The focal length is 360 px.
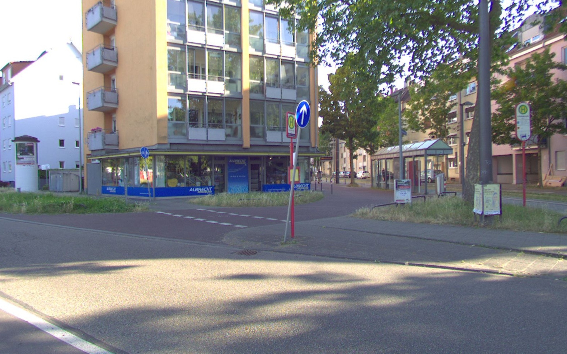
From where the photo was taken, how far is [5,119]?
42.7 metres

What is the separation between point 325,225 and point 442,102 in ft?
148

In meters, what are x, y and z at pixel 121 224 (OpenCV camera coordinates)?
(-5.28, 1.52, 11.34)

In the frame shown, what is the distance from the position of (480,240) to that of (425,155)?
528 inches

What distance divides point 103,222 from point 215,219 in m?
3.84

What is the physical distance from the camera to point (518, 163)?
119ft

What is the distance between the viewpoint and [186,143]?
19970 mm

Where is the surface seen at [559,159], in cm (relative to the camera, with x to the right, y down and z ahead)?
(2275, -145, 3156)

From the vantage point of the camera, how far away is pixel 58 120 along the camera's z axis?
4336 centimetres

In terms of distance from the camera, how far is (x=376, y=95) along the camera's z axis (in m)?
17.3

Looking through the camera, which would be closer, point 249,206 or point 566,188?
point 249,206

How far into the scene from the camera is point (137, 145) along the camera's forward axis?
70.9 feet

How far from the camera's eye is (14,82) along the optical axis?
129ft

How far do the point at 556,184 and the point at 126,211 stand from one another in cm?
3315

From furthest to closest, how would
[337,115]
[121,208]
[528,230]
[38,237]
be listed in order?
[337,115], [121,208], [528,230], [38,237]

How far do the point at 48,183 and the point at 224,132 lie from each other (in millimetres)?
21705

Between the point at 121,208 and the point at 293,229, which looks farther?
the point at 121,208

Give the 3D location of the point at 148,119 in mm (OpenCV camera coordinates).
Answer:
(-8075, -3299, 20711)

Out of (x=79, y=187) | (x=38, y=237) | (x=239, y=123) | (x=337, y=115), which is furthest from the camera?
(x=337, y=115)

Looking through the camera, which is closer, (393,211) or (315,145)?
(393,211)

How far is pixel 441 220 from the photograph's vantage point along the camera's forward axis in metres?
11.7

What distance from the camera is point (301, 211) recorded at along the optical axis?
15.1 metres

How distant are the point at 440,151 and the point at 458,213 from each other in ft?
32.0
